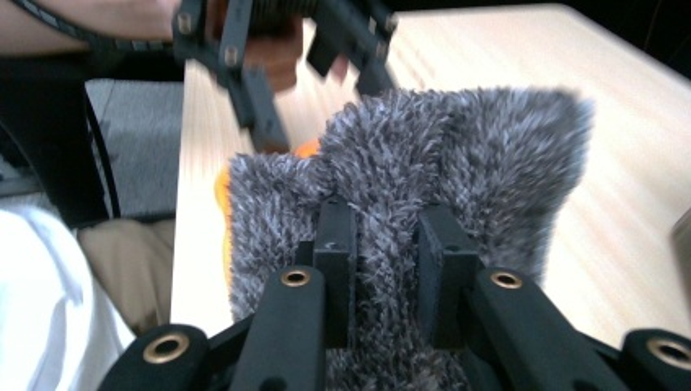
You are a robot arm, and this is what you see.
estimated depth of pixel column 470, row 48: 479 mm
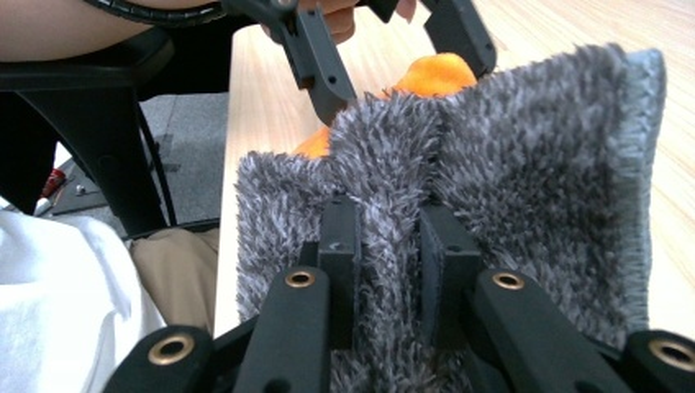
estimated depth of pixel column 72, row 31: 280 mm
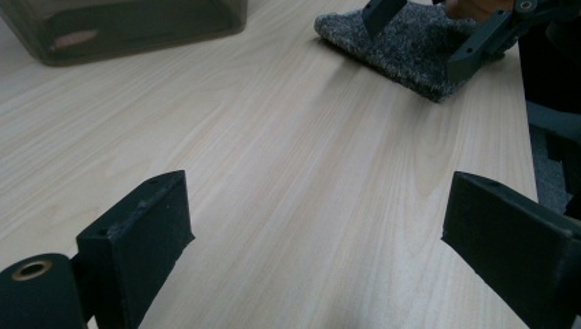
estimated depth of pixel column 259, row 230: 163 mm
